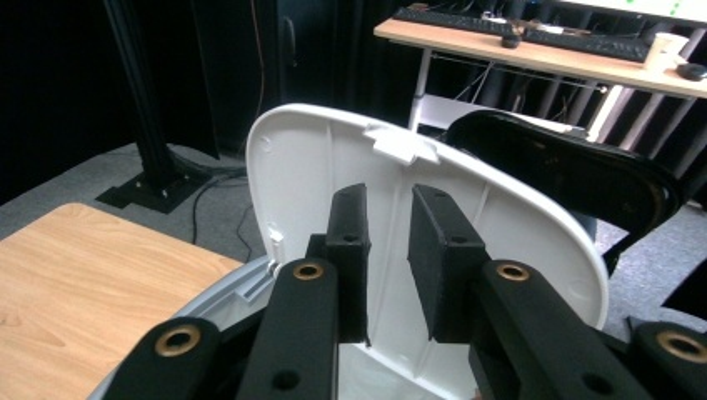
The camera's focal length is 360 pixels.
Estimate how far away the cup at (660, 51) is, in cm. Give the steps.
Actual size ≈ 8.0 cm
Endpoints: (650, 47), (676, 58)
Size in the image = √((676 − 650)² + (58 − 47)²) = 28 px
Distance = focal length × actual size ÷ size in the image = 360 × 8.0 ÷ 28 = 102.9 cm
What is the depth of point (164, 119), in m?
1.52
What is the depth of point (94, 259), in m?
0.53
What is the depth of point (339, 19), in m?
1.88
